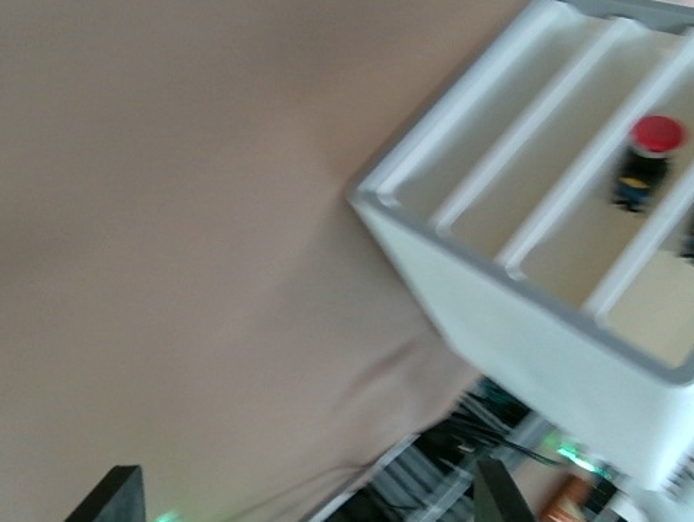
Estimate the camera's range to the point at (x=478, y=193).
43.5 cm.
From this vantage point, how far off is the point at (x=564, y=364)?
42.2 cm.
the point at (x=132, y=376) or the point at (x=300, y=431) nearer to camera
The point at (x=132, y=376).
